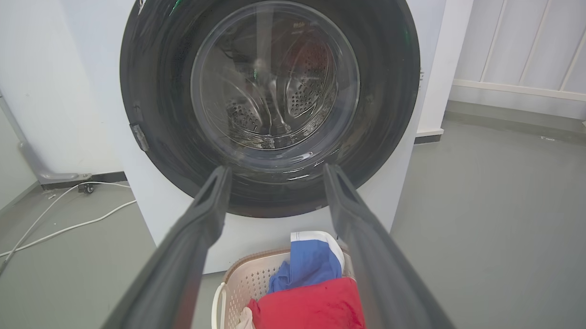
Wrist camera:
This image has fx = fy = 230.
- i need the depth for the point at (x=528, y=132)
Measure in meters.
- 1.361 meters
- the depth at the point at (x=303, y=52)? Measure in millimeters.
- 414 millimeters
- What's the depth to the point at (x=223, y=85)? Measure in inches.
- 16.6 inches
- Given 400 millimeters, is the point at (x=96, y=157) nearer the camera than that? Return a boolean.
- false
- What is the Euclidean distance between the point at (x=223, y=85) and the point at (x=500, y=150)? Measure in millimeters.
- 1401 millimeters
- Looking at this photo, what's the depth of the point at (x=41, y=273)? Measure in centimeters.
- 66.2 centimeters
